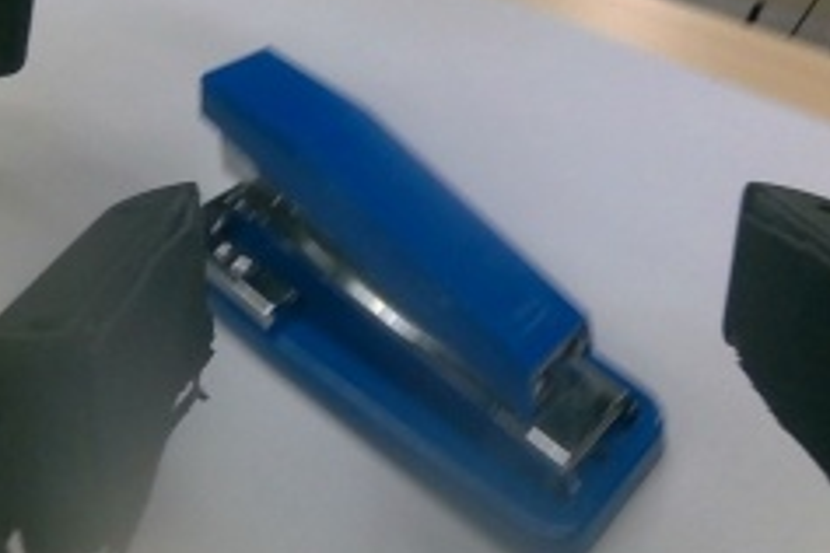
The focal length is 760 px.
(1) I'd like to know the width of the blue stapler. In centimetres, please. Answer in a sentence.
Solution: Measured across, the blue stapler comes to 5.7 cm.
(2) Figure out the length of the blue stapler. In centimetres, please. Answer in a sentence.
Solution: Taking its longest dimension, the blue stapler measures about 11.8 cm.
